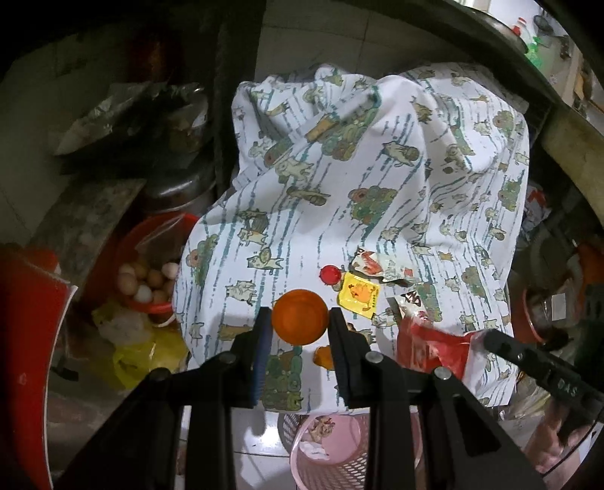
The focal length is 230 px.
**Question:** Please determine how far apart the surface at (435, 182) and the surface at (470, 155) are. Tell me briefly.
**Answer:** The surface at (435, 182) and the surface at (470, 155) are 77 mm apart.

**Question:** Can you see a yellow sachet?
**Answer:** yes

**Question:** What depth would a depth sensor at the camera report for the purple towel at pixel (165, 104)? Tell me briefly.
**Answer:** I don't see any purple towel in this image.

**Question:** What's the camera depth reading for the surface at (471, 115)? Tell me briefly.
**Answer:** From where the picture was taken, the surface at (471, 115) is about 265 mm away.

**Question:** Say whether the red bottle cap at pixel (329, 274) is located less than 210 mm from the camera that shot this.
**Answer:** no

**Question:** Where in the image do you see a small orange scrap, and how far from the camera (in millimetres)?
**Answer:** (324, 356), 255 mm

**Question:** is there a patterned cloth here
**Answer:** yes

